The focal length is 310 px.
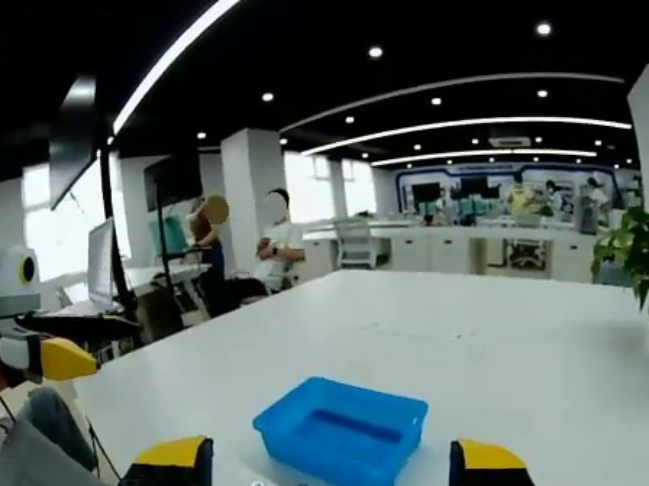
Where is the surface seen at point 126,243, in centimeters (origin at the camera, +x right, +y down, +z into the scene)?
(-288.1, -10.4, 381.9)

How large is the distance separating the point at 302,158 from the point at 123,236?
340.8cm

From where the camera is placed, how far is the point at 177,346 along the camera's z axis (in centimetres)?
69.2

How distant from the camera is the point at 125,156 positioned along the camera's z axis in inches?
149.84

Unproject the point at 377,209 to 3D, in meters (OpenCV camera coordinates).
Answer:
(1.038, -0.689, 5.992)

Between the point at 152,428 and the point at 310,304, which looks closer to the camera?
the point at 152,428

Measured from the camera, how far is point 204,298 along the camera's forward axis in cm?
247.0

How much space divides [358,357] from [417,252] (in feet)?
8.063

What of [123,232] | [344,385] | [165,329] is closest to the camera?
[344,385]

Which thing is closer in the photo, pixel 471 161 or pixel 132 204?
pixel 132 204

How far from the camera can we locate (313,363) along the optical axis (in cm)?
52.1

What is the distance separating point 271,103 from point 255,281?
252.8cm

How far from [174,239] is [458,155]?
5128mm

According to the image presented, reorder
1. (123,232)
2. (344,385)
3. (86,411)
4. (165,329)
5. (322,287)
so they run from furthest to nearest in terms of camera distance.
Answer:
(123,232) → (165,329) → (322,287) → (86,411) → (344,385)

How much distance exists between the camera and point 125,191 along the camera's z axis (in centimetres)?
383.9

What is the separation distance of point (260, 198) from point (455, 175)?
12.085 feet

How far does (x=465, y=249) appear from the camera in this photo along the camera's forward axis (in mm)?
2550

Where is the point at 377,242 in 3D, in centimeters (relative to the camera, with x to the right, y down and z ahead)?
(56.4, -1.3, 324.9)

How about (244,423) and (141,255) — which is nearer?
(244,423)

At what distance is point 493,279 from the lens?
2.825 feet

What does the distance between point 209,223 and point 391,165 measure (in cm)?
427.3

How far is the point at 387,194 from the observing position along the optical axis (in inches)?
237.21

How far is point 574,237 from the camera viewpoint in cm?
194.3
